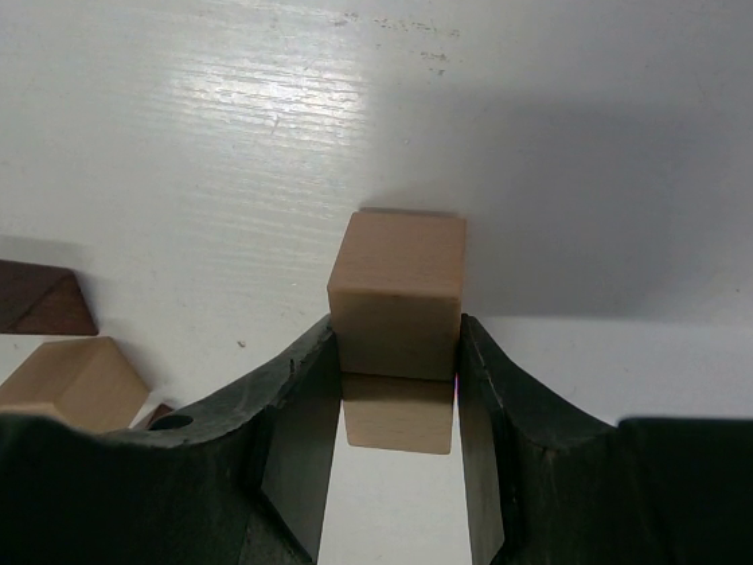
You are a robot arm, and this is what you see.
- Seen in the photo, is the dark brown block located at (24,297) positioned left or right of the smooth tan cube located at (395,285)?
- Left
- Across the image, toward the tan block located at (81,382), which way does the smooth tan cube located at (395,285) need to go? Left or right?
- Left
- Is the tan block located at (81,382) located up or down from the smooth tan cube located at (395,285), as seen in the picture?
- Down
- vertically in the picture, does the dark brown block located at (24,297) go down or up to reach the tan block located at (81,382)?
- Down
